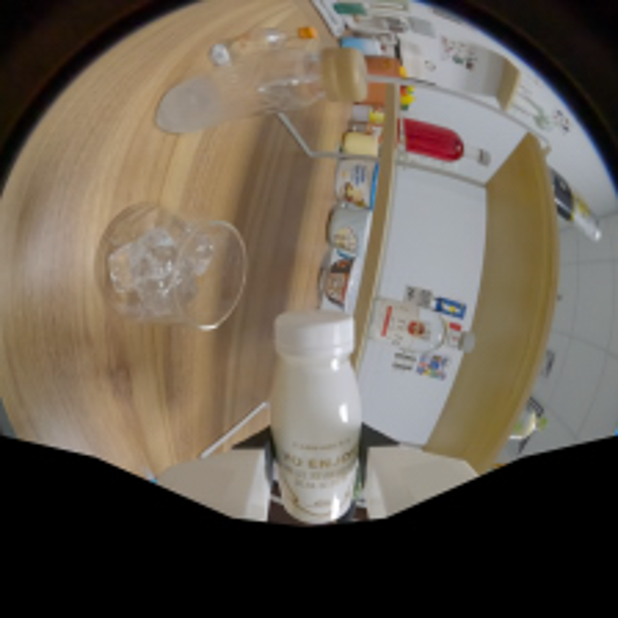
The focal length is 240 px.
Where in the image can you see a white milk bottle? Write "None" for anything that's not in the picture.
(x=315, y=401)
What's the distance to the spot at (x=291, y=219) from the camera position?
Somewhere near 0.375 metres.
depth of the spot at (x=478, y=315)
Roughly 0.292 metres.
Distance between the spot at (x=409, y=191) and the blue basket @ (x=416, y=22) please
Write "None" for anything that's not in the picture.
None
